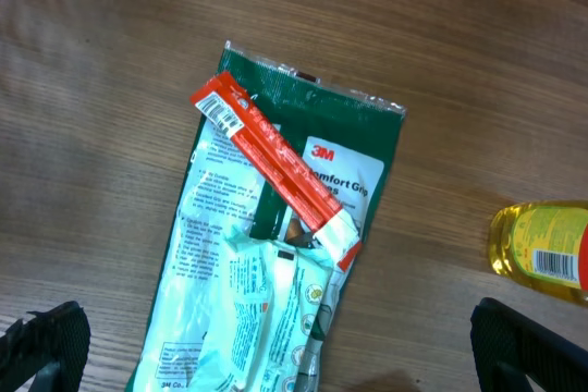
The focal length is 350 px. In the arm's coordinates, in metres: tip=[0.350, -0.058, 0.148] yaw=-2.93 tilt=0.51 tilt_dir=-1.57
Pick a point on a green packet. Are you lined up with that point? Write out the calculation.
Green packet: pixel (339, 124)
Where the gripper would land: (263, 259)
Gap right in the image ≈ 0.056 m
Gap up in the image ≈ 0.093 m
Image right, in the arm's axes = (cos(yaw), sin(yaw)) = (cos(-2.93), sin(-2.93)) = (-0.978, -0.210)
Image up, in the arm's axes = (-sin(yaw), cos(yaw)) = (0.210, -0.978)
Move = gap right · image right + gap up · image up = 0.056 · (-0.978, -0.210) + 0.093 · (0.210, -0.978) = (-0.035, -0.103) m
New position = tip + move = (0.350, -0.058) + (-0.035, -0.103) = (0.315, -0.161) m
Distance to move = √((-0.035)² + (-0.103)²) = 0.109 m
Lined up (within 0.02 m)? 0.109 ≥ 0.02, so no
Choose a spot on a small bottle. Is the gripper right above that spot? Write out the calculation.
Small bottle: pixel (562, 243)
Where the gripper would land: (263, 259)
Gap right in the image ≈ 0.183 m
Gap up in the image ≈ 0.011 m
Image right, in the arm's axes = (cos(yaw), sin(yaw)) = (cos(-2.93), sin(-2.93)) = (-0.978, -0.210)
Image up, in the arm's axes = (-sin(yaw), cos(yaw)) = (0.210, -0.978)
Move = gap right · image right + gap up · image up = 0.183 · (-0.978, -0.210) + 0.011 · (0.210, -0.978) = (-0.177, -0.049) m
New position = tip + move = (0.350, -0.058) + (-0.177, -0.049) = (0.173, -0.107) m
Distance to move = √((-0.177)² + (-0.049)²) = 0.184 m
Lined up (within 0.02 m)? 0.184 ≥ 0.02, so no
